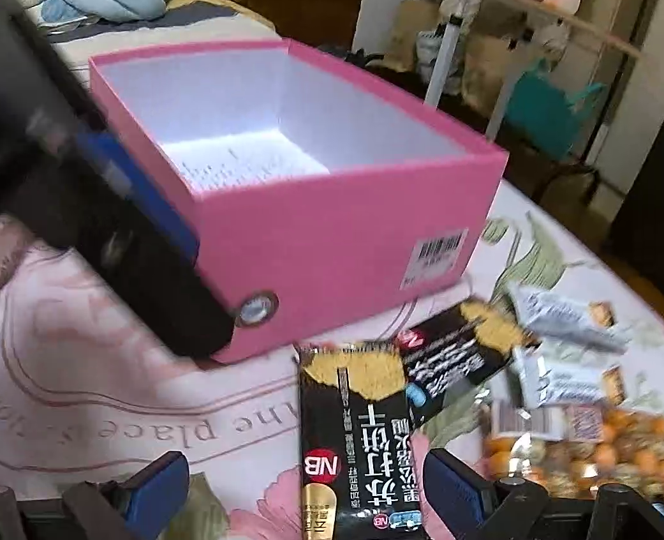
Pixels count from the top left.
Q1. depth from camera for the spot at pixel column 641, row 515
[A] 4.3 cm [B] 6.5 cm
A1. B

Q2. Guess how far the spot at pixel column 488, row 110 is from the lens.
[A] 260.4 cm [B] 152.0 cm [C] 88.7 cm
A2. B

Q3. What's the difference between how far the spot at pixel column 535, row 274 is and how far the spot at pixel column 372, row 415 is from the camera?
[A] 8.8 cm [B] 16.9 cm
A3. B

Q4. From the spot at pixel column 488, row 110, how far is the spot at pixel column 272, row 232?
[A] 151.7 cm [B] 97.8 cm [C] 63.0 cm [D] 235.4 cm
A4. A

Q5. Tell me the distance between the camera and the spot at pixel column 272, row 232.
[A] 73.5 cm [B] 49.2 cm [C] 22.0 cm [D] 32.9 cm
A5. C

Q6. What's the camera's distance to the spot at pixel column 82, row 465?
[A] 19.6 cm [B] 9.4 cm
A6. A

